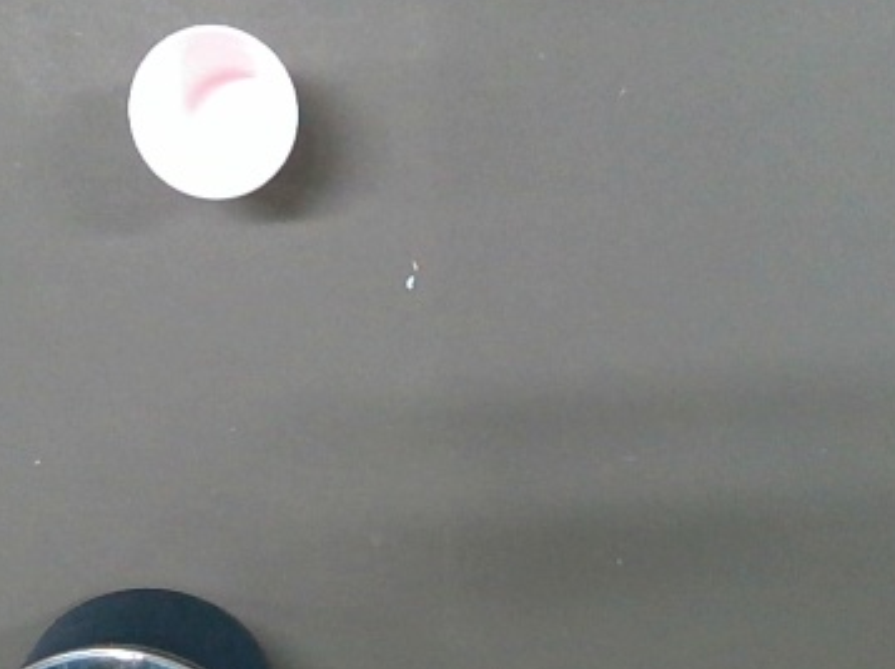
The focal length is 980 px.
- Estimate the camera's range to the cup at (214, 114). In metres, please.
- approx. 0.478 metres
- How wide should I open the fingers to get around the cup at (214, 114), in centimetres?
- approx. 7.7 centimetres
